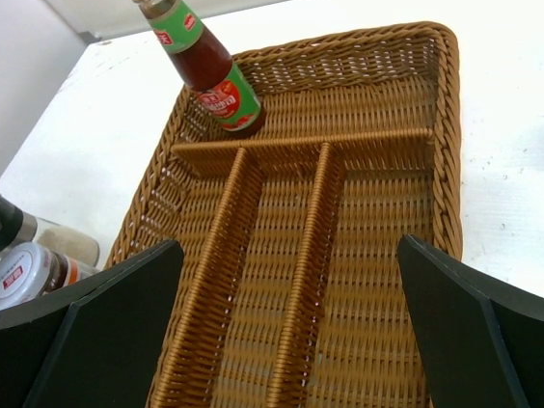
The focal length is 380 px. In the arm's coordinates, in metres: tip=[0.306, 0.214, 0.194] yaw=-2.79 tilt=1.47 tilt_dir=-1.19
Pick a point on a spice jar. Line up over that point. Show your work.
Spice jar: pixel (33, 271)
Going straight down, the gripper lands at: (378, 340)
Offset right in the picture: about -0.269 m
Offset up in the picture: about 0.062 m
Picture right, in the arm's axes = (cos(yaw), sin(yaw)) = (cos(-2.79), sin(-2.79)) = (-0.939, -0.344)
Picture up, in the arm's axes = (-sin(yaw), cos(yaw)) = (0.344, -0.939)
Move = offset right * picture right + offset up * picture up = -0.269 * (-0.939, -0.344) + 0.062 * (0.344, -0.939) = (0.274, 0.034) m
New position = tip + move = (0.306, 0.214) + (0.274, 0.034) = (0.580, 0.248) m
Length of the move = sqrt(0.274^2 + 0.034^2) = 0.276 m
Lined up before moving (within 0.02 m)? 0.276 >= 0.02, so no
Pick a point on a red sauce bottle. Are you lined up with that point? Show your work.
Red sauce bottle: pixel (204, 64)
Going straight down, the gripper lands at: (378, 340)
Offset right in the picture: about -0.106 m
Offset up in the picture: about 0.228 m
Picture right, in the arm's axes = (cos(yaw), sin(yaw)) = (cos(-2.79), sin(-2.79)) = (-0.939, -0.344)
Picture up, in the arm's axes = (-sin(yaw), cos(yaw)) = (0.344, -0.939)
Move = offset right * picture right + offset up * picture up = -0.106 * (-0.939, -0.344) + 0.228 * (0.344, -0.939) = (0.178, -0.178) m
New position = tip + move = (0.306, 0.214) + (0.178, -0.178) = (0.484, 0.036) m
Length of the move = sqrt(0.178^2 + (-0.178)^2) = 0.252 m
Lined up (within 0.02 m)? 0.252 >= 0.02, so no
